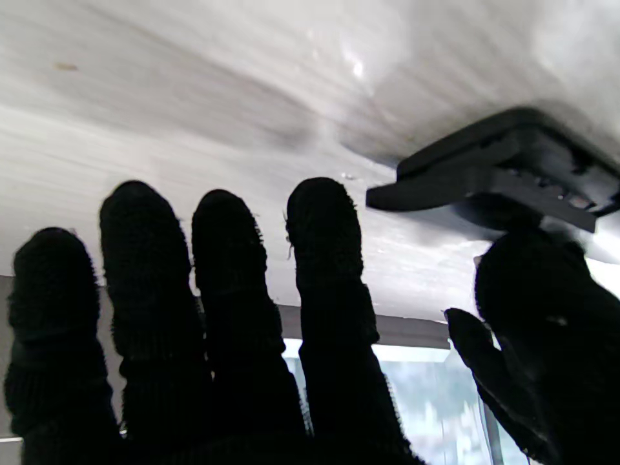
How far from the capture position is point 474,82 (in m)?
0.076

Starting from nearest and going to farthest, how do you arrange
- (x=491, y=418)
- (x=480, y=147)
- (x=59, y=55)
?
(x=59, y=55) < (x=480, y=147) < (x=491, y=418)

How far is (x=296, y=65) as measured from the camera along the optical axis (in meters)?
0.069

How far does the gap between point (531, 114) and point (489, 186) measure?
0.062ft

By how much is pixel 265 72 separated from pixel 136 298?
57 millimetres

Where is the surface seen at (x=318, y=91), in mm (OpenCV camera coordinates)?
(2, -30, 76)

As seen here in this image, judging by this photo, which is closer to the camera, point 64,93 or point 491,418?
point 64,93

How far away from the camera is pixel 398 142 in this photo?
97mm

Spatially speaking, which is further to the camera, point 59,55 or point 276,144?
point 276,144

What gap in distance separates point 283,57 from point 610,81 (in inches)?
2.61

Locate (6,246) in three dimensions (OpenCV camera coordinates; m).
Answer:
(-0.188, 0.009, 0.197)

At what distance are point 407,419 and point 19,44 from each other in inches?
28.52

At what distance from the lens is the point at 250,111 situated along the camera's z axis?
0.270ft

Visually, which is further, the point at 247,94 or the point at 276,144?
the point at 276,144

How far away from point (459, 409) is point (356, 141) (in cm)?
81.2

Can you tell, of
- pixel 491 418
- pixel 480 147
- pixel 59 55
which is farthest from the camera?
pixel 491 418

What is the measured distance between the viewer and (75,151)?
9.6 centimetres

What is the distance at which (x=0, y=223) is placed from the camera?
156mm

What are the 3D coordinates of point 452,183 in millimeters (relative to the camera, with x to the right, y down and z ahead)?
(33, -12, 88)

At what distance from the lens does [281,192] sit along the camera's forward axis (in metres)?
0.127

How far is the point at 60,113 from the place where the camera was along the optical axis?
0.258ft

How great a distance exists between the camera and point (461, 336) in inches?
7.96

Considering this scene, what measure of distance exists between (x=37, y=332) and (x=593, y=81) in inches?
5.27
